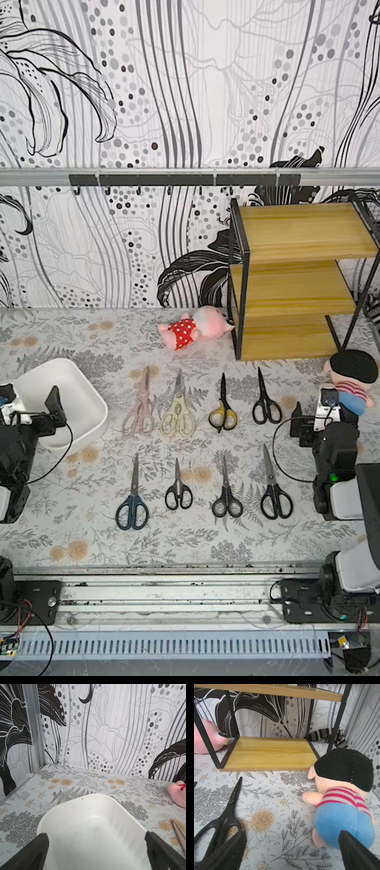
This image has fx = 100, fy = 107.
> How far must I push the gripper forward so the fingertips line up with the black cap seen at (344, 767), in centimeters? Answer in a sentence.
The forward offset of the black cap seen at (344, 767) from the gripper's fingertips along the tool axis is 11.0 cm.
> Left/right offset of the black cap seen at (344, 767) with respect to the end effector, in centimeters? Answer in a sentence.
The side-to-side move that centers the gripper on the black cap seen at (344, 767) is 9.0 cm to the right.
